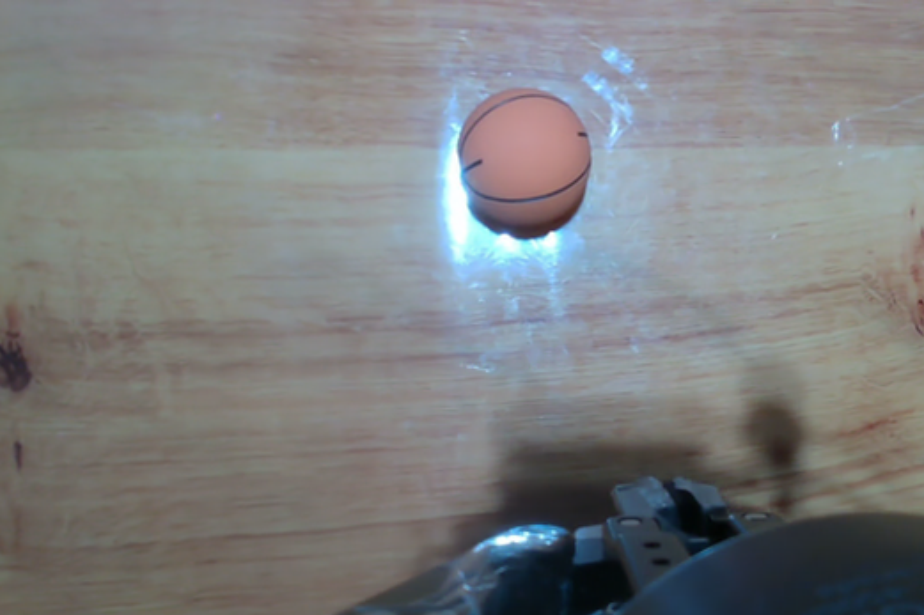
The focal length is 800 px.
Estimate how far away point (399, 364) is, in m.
0.39
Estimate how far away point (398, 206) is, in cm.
38.9
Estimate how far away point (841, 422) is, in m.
0.39
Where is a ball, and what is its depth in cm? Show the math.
Position in the image: (524, 139)
Edge pixels: (515, 88), (536, 234)
Apparent span = sqrt((536 - 515)^2 + (234 - 88)^2) = 148 px
Actual span: about 6.4 cm
Distance from the camera = focal length * actual span / apparent span = 800 * 6.4 / 148 = 34.6 cm
